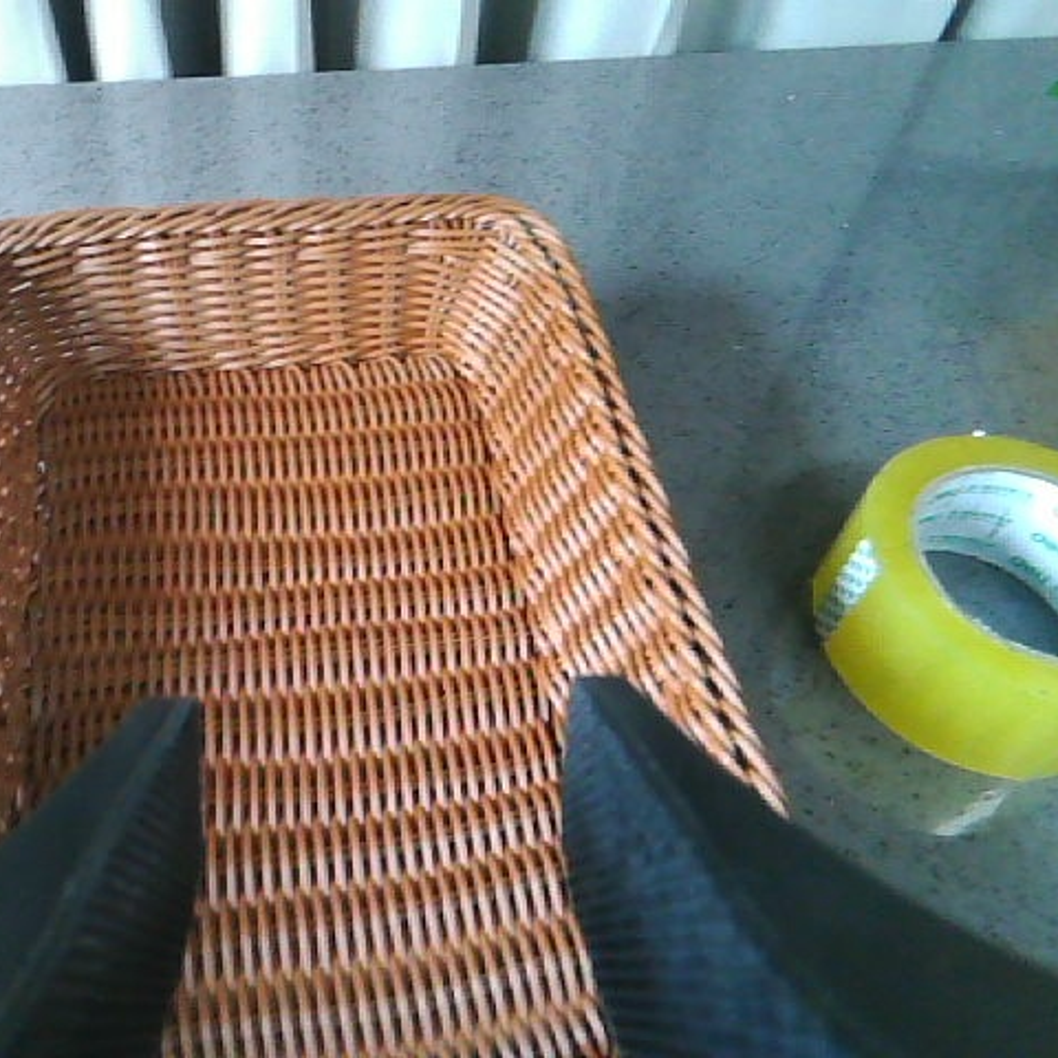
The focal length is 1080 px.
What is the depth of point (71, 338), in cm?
43.3
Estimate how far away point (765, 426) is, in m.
0.459
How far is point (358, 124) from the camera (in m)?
0.587
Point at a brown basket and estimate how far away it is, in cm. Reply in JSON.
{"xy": [298, 463], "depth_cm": 41.8}
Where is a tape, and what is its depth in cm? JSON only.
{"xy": [997, 706], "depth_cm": 33.7}
